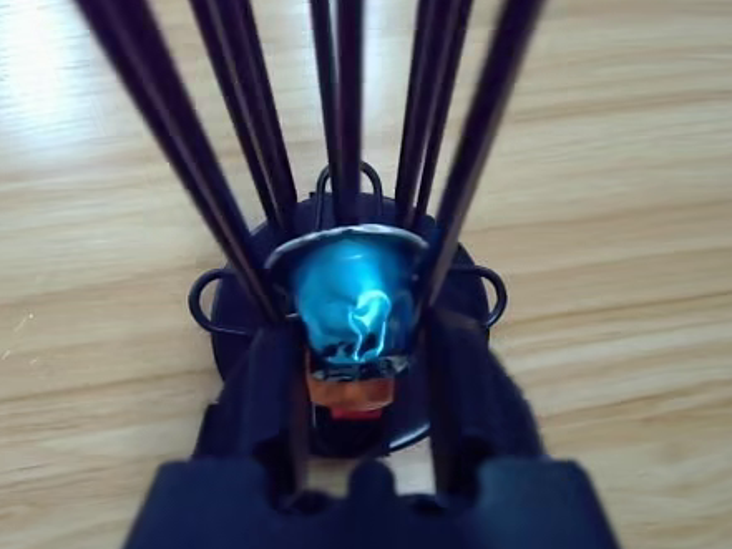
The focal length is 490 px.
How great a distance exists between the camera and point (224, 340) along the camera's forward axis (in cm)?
18.9

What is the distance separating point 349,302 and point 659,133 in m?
0.21

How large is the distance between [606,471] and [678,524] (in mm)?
32

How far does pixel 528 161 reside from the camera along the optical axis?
23.5 cm

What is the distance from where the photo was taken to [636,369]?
0.20 metres

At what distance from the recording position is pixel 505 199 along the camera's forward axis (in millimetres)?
227

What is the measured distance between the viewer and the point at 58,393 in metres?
0.19

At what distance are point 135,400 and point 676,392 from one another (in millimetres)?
216

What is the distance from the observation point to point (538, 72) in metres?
0.26

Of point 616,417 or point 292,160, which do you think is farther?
point 292,160

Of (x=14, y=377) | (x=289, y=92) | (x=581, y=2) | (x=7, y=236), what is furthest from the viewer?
(x=581, y=2)

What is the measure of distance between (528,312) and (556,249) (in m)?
0.03

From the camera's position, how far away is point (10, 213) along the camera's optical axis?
21.6 cm

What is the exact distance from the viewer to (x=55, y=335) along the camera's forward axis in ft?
0.64

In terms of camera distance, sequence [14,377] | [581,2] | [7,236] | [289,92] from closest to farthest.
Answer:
[14,377] → [7,236] → [289,92] → [581,2]

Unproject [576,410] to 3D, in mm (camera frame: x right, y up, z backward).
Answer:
(84, -54, -191)

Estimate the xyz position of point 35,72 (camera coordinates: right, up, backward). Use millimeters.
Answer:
(-154, 94, -244)

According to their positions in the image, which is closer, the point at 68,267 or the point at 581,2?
the point at 68,267

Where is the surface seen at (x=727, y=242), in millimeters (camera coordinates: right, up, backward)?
(162, 14, -222)

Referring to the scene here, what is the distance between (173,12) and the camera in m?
0.26

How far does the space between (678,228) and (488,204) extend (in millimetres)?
86

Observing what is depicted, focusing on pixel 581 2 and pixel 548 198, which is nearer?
pixel 548 198

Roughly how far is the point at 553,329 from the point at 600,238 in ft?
0.16
